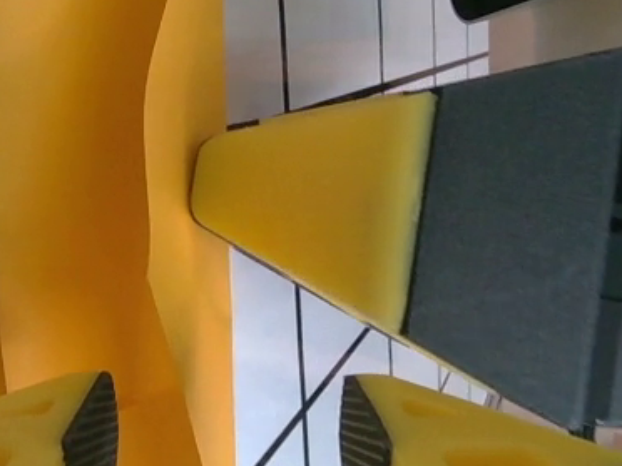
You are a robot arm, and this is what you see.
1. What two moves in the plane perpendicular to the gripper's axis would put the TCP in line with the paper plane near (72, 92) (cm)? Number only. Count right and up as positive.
-2.9, 2.9
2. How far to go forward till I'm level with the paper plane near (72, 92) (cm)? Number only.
4.6
